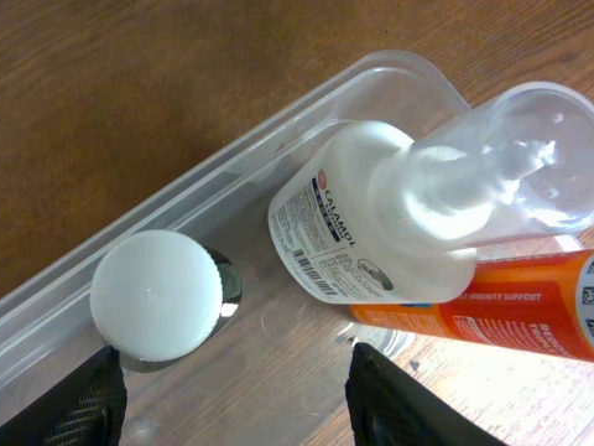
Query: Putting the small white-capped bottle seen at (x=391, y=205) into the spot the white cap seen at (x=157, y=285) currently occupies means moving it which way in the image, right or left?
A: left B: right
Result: A
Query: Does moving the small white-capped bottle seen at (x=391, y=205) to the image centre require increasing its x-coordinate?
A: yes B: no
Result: B
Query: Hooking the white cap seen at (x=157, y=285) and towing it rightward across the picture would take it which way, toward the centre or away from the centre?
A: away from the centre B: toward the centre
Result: B
